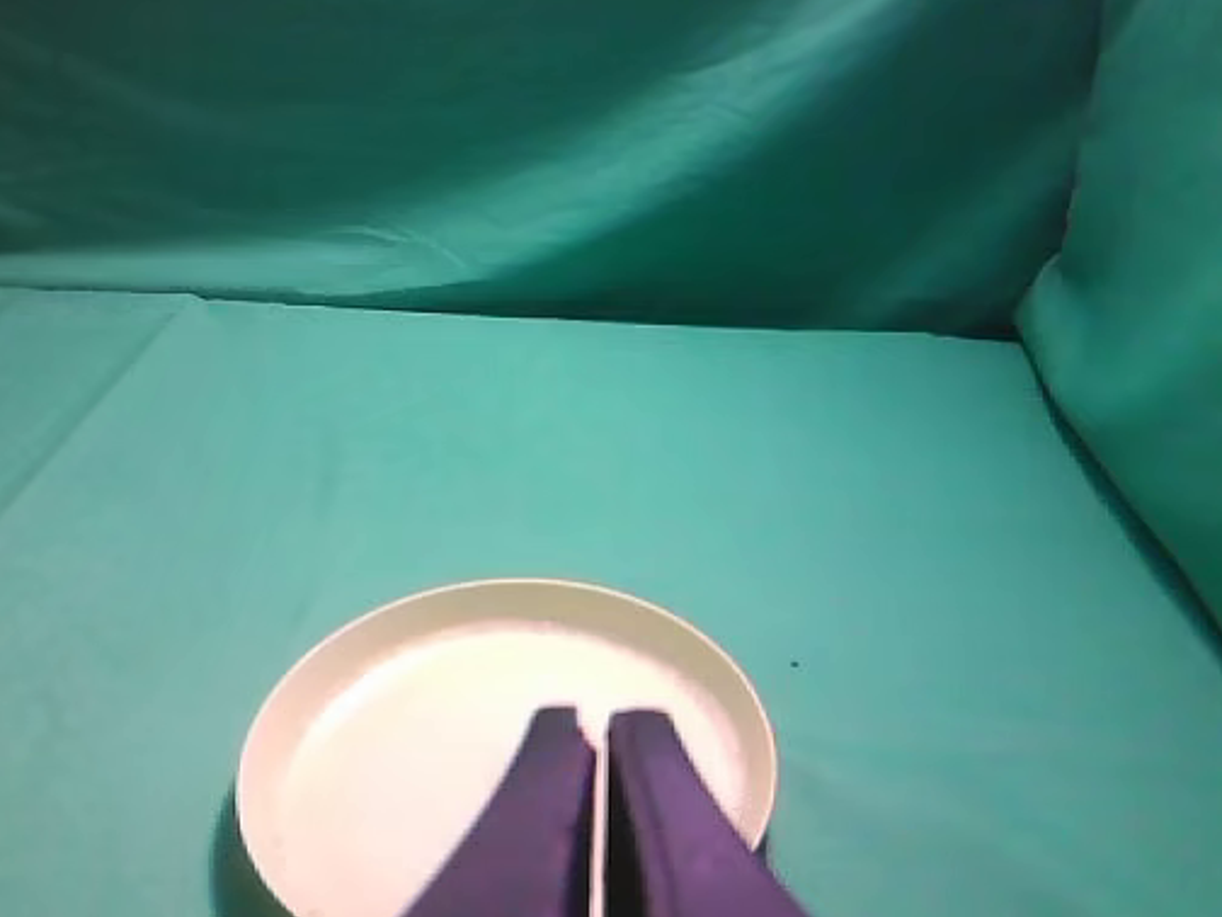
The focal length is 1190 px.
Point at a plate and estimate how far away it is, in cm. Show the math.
Position in the image: (379, 748)
Edge pixels: (239, 815), (744, 676)
Apparent span = sqrt((744 - 239)**2 + (815 - 676)**2) = 524 px
Physical span ~ 18.4 cm
Distance = focal length * physical span / apparent span = 1190 * 18.4 / 524 = 41.8 cm
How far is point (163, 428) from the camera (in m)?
0.640
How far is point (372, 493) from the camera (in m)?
0.586
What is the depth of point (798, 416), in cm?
65.2
